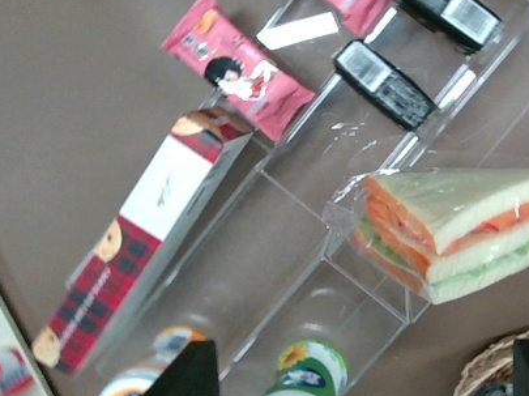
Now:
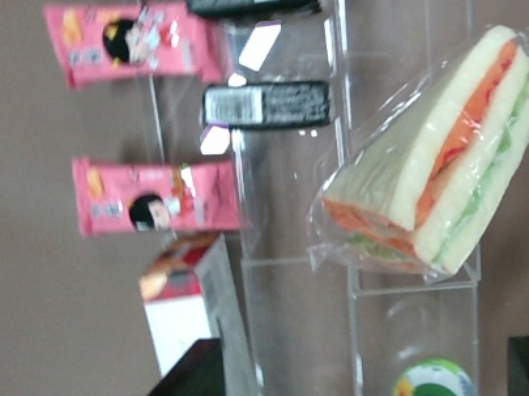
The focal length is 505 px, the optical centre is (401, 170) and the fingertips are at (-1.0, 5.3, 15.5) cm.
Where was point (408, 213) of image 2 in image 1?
[445, 242]
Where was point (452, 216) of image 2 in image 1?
[463, 267]
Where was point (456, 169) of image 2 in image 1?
[485, 240]
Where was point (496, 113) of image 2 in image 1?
out of view
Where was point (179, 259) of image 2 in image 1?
[217, 125]
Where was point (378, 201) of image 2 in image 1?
[426, 217]
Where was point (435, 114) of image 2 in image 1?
[502, 194]
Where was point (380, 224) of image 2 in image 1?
[412, 232]
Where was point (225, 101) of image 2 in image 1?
[362, 58]
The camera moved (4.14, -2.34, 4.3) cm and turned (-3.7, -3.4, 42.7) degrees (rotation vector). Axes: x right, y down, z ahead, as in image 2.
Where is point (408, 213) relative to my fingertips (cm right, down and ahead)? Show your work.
Match in image 1: (445, 242)
Lens distortion: small
Corrected for the turn = (445, 242) rotated by (3.7, 3.4, -42.7) degrees = (498, 153)
Disparity in x = 498 − 408 = 90 px
Pixels from centre = 498 − 401 = 97 px
Depth = (focal length × move right − pixels from centre × move ahead) / disparity = (505 × 4.14 − 97 × 4.3) / 90 = (2090.7 − 417.1) / 90 = 1673.6 / 90 = 18.6 cm
Right of the camera = (x − centre x) × depth / focal length = (408 − 401) × 18.6 / 505 = 0.3 cm
Down from the camera = (y − centre y) × depth / focal length = (213 − 170) × 18.6 / 505 = 1.6 cm
From the fingertips = (right, down, depth) − fingertips = (0.3, 1.6, 18.6) − (-1.0, 5.3, 15.5) = (1.3, -3.7, 3.1) cm
Between the fingers? no
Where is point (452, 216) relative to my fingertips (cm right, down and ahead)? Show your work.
Match in image 1: (463, 267)
Lens distortion: small
Corrected for the turn = (463, 267) rotated by (3.7, 3.4, -42.7) degrees = (529, 159)
Disparity in x = 529 − 452 = 77 px
Pixels from centre = 529 − 401 = 128 px
Depth = (focal length × move right − pixels from centre × move ahead) / disparity = (505 × 4.14 − 128 × 4.3) / 77 = (2090.7 − 550.4) / 77 = 1540.3 / 77 = 20.0 cm
Right of the camera = (x − centre x) × depth / focal length = (452 − 401) × 20.0 / 505 = 2.0 cm
Down from the camera = (y − centre y) × depth / focal length = (216 − 170) × 20.0 / 505 = 1.8 cm
From the fingertips = (right, down, depth) − fingertips = (2.0, 1.8, 20.0) − (-1.0, 5.3, 15.5) = (3.0, -3.5, 4.5) cm
Between the fingers? no
